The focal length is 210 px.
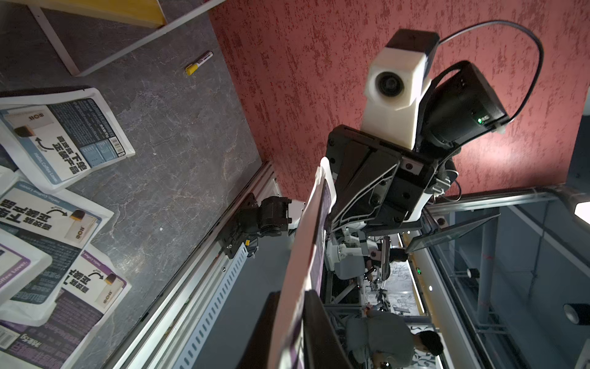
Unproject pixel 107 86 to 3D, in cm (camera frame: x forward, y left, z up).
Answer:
(31.8, 28.4, 13.9)

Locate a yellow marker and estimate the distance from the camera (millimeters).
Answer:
(198, 62), 514 millimeters

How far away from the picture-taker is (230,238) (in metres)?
0.52

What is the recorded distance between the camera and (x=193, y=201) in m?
0.44

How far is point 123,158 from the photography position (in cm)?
32.3

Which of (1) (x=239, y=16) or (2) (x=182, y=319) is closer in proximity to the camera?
(2) (x=182, y=319)

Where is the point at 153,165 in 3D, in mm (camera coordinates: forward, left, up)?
(366, 246, 29)

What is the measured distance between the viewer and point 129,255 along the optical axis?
309mm

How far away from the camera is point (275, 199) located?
1.687ft

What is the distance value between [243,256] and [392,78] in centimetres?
52.9

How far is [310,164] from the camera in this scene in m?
0.81

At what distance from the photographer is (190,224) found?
0.42m

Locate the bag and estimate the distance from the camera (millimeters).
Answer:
(310,243), 97 millimeters

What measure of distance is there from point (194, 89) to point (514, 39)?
0.82m

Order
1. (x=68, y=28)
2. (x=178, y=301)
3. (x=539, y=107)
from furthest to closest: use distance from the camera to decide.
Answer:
(x=539, y=107), (x=178, y=301), (x=68, y=28)

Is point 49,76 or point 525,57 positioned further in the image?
point 525,57

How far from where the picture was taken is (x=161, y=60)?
418 millimetres

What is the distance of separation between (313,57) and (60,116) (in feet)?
1.97

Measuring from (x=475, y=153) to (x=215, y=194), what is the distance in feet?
2.63
